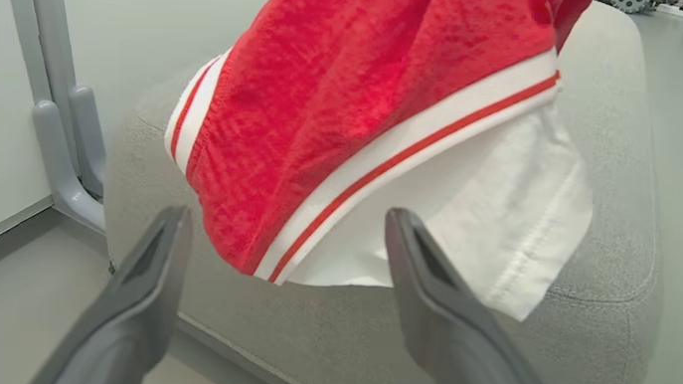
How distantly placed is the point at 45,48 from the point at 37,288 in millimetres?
351

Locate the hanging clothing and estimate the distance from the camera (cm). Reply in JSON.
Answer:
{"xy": [374, 73], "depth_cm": 19.2}

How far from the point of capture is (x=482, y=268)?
201 millimetres

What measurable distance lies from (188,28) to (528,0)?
0.83 metres

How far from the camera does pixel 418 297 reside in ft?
0.29

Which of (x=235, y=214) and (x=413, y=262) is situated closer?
(x=413, y=262)

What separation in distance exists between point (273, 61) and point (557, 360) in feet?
1.02

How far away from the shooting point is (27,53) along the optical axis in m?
0.61

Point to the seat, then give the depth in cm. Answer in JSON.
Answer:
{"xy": [593, 331], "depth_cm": 37.5}

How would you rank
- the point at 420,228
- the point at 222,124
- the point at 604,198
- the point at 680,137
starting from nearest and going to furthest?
the point at 420,228, the point at 222,124, the point at 604,198, the point at 680,137

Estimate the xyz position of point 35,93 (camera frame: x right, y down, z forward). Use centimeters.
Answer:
(-43.7, -14.3, 64.2)

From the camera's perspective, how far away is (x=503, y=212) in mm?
200

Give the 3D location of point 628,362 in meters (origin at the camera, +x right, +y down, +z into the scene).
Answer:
(0.215, 0.128, 0.388)

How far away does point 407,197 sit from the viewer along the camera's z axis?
0.665 feet

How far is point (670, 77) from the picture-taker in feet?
6.52

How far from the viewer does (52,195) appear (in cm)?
72.7

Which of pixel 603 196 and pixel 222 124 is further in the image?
pixel 603 196

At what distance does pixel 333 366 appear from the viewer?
0.46 m
